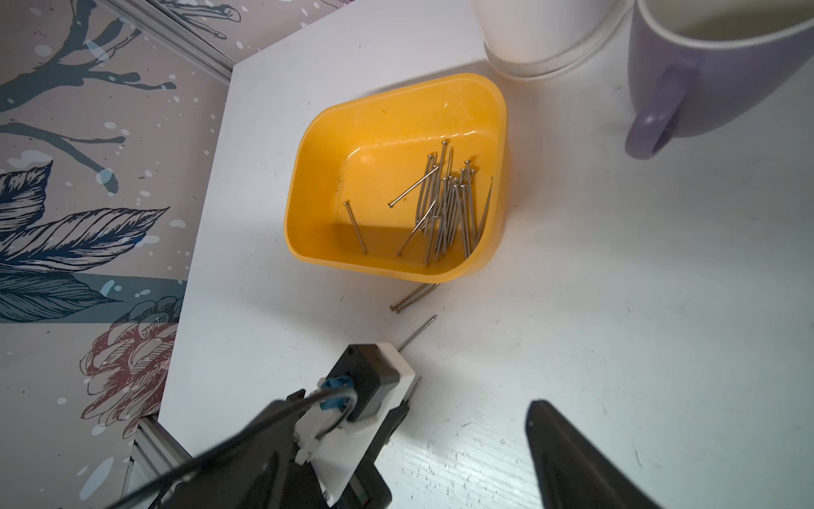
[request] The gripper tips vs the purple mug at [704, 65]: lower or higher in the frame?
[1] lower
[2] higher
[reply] 1
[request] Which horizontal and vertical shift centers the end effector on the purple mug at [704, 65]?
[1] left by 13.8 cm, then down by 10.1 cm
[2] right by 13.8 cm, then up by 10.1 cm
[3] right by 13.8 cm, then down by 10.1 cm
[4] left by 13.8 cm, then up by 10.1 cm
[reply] 2
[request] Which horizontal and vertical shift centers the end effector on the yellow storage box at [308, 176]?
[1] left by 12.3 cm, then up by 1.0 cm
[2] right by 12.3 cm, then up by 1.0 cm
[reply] 1
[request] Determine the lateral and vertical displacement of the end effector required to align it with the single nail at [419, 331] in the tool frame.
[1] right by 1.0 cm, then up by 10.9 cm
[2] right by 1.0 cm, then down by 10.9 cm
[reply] 2
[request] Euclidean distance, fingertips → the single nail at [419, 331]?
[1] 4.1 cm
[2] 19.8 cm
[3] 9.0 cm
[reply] 2
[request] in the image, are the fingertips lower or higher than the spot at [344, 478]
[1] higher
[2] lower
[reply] 1
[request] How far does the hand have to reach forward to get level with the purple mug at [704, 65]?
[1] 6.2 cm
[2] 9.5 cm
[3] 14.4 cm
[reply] 2
